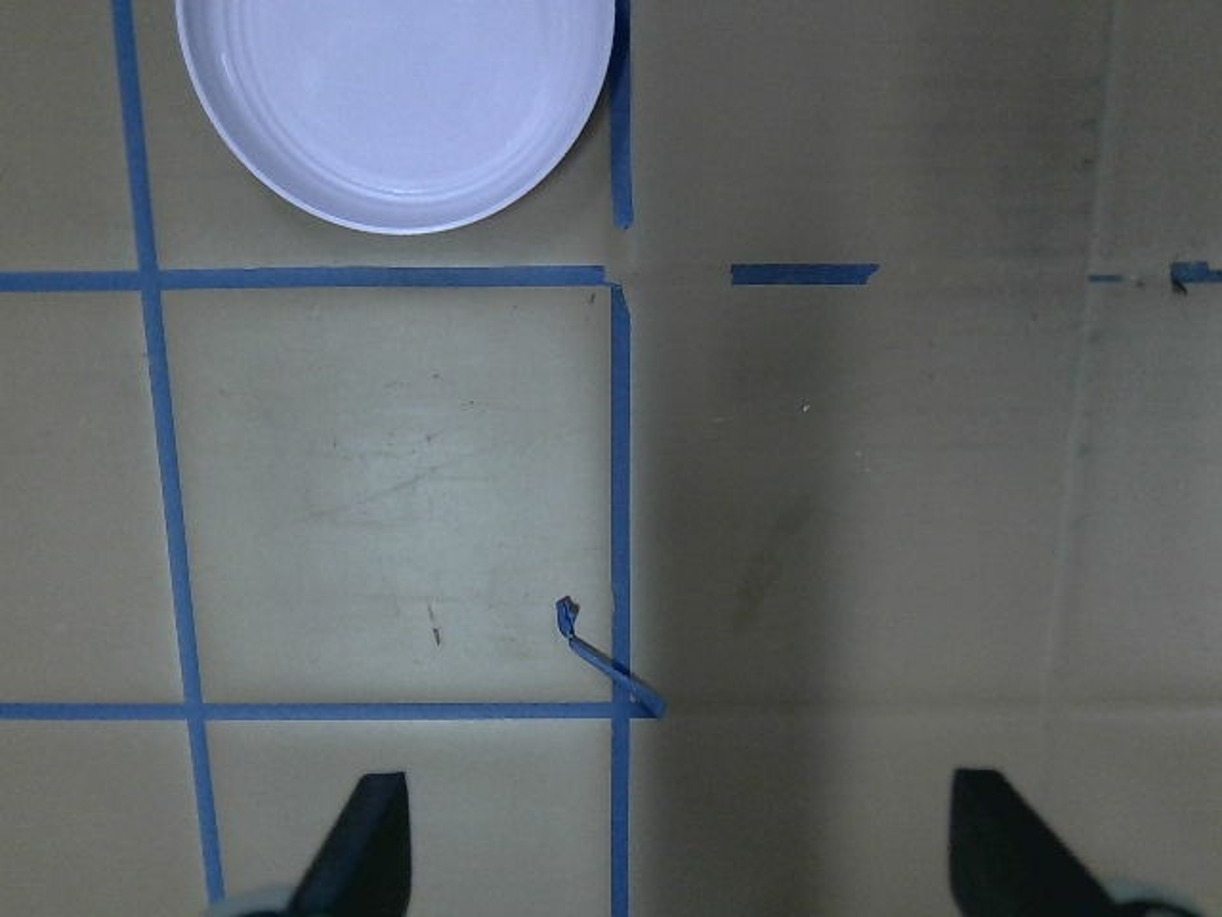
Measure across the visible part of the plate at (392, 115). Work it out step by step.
Real span ≈ 17.5 cm
Edge pixels: (210, 117), (587, 117)
Span in pixels = 587 - 210 = 377 px
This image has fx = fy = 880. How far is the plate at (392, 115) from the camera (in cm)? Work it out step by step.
Depth = focal length * real span / span in pixels = 880 * 17.5 / 377 = 40.8 cm
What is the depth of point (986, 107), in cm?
43.1
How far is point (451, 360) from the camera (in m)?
0.458
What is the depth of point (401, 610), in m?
0.487
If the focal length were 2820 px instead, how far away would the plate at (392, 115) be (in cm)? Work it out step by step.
Depth = focal length * real span / span in pixels = 2820 * 17.5 / 377 = 130.9 cm
